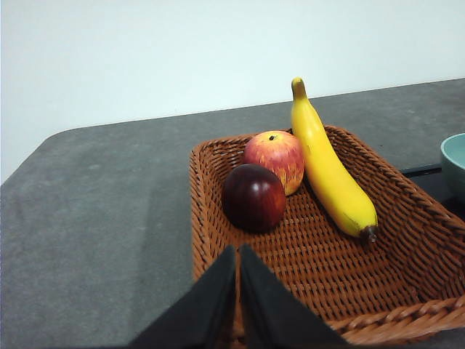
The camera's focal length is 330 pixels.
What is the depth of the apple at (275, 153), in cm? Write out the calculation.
Real size ≈ 7.1 cm
Edge pixels: (253, 136), (303, 176)
Size in pixels = √((303 - 253)² + (176 - 136)²) = 64 px
Distance from the camera = focal length × real size / size in pixels = 330 × 7.1 / 64 = 36.6 cm
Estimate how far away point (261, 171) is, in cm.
31.6
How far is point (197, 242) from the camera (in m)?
0.246
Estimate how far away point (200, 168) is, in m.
0.355
